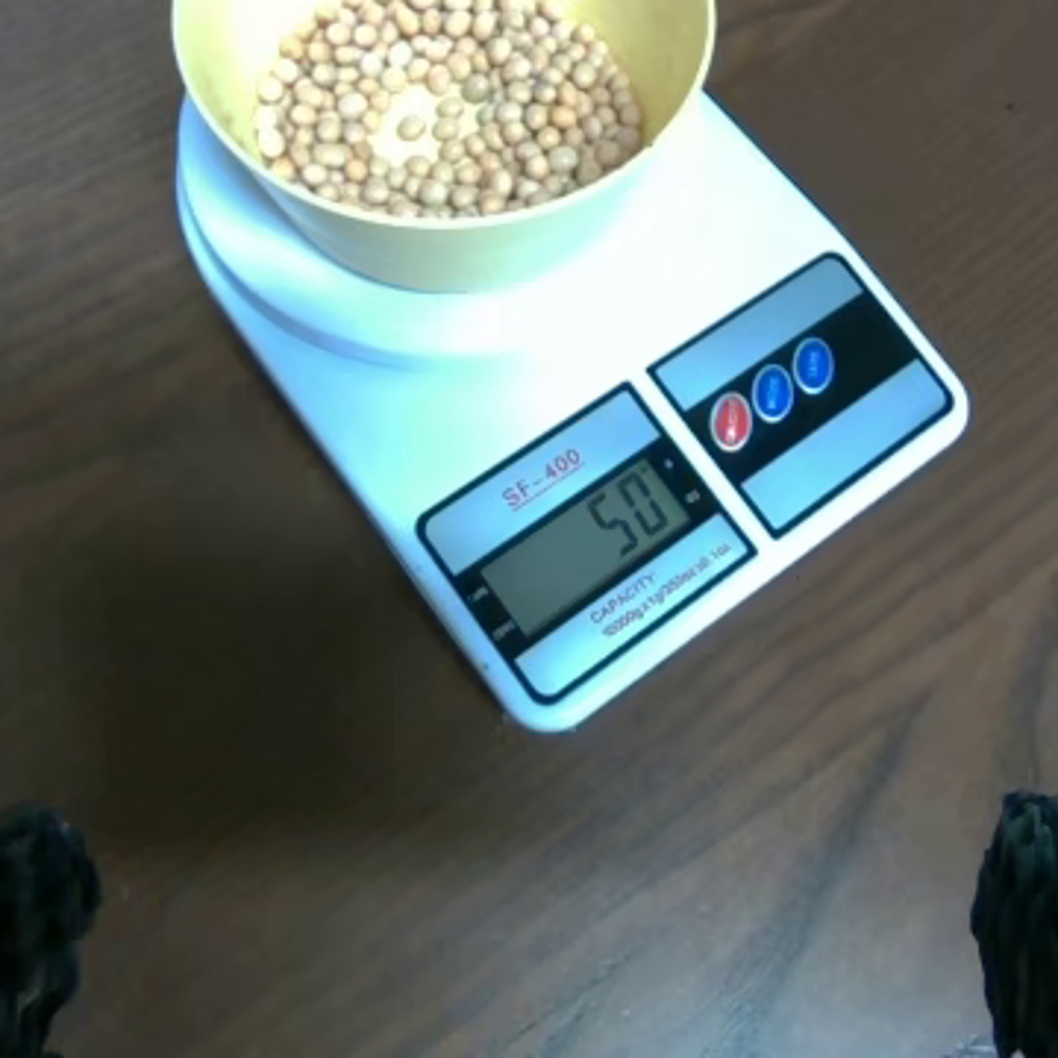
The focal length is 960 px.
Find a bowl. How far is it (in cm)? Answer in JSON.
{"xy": [412, 251], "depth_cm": 21.3}
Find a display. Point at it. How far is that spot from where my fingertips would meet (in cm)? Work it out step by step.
Where the fingertips would meet: pixel (532, 867), depth ≈ 9.5 cm
Display: pixel (624, 518), depth ≈ 23.9 cm
Forward = object depth - fingertip depth = 23.9 - 9.5 = 14.4 cm
Right of the fingertips ≈ 2.2 cm
Down from the fingertips ≈ -3.7 cm
Total distance = sqrt(forward^2 + right^2 + down^2) = sqrt(14.4^2 + 2.2^2 + (-3.7)^2) = 15.0 cm
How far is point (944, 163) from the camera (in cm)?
30.5
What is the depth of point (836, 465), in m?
0.249
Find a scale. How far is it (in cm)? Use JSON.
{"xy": [609, 430], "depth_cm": 24.5}
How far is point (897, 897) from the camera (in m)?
0.228
